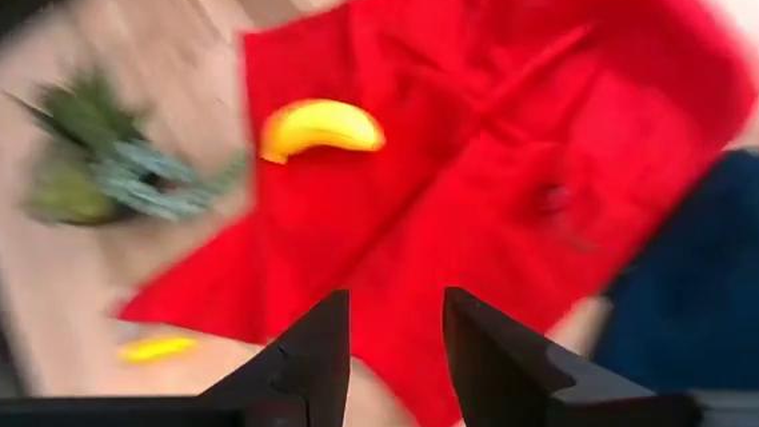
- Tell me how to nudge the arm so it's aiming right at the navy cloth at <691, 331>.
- 20.6 cm to the right, 10.4 cm down
